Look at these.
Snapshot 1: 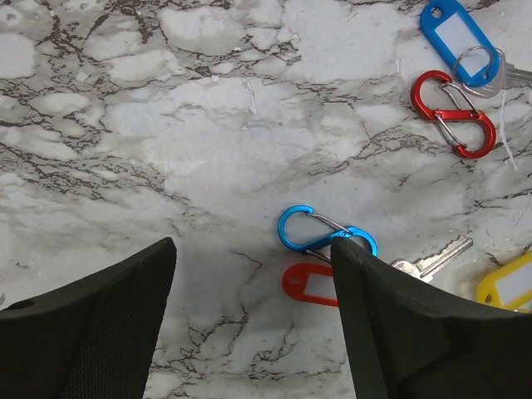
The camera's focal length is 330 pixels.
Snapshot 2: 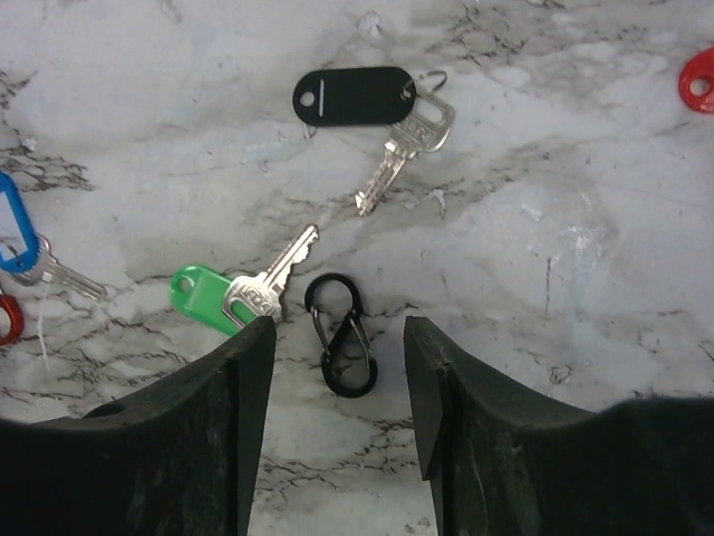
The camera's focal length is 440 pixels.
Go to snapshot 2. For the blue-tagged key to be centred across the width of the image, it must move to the right.
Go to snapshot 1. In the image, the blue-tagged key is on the right.
